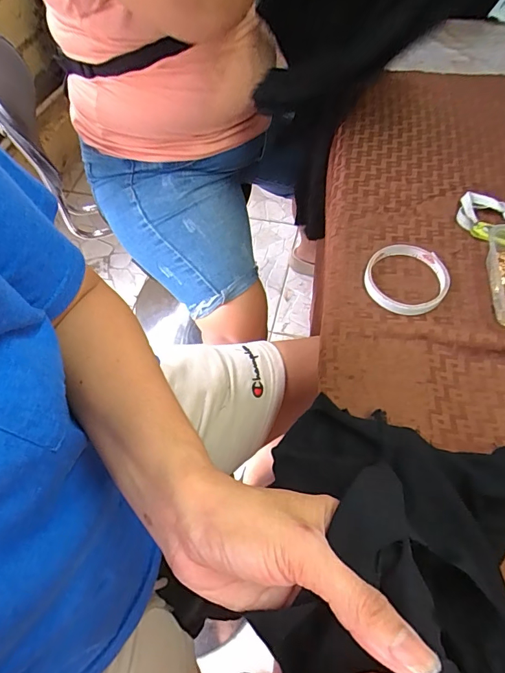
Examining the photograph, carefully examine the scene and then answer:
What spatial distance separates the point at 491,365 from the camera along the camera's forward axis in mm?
412

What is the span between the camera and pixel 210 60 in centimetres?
55.0

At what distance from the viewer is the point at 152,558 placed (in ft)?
1.332

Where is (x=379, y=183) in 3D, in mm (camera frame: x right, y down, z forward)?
(160, -192, 525)

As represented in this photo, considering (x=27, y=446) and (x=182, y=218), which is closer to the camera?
(x=27, y=446)

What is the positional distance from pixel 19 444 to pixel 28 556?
7.7cm

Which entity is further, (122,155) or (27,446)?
(122,155)

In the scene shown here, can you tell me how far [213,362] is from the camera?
0.533 metres

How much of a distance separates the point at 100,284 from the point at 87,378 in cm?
9.4

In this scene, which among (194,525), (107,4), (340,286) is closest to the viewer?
(194,525)

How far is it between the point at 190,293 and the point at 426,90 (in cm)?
47.9

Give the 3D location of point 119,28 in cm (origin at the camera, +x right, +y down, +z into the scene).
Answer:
(-16.8, -38.9, 52.7)

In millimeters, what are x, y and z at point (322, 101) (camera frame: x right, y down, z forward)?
(104, -350, 623)

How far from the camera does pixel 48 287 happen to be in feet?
0.953

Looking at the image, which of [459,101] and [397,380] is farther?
[459,101]

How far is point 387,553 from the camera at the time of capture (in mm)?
203

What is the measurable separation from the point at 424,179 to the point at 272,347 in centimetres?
29.4

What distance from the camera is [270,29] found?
63.5 centimetres

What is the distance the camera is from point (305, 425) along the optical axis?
1.209 ft

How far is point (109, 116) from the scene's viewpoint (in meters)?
0.617

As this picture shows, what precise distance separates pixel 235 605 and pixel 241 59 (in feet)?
2.084

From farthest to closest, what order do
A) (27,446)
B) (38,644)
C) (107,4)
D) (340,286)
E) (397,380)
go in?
1. (107,4)
2. (340,286)
3. (397,380)
4. (38,644)
5. (27,446)

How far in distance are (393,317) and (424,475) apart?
16.0 cm
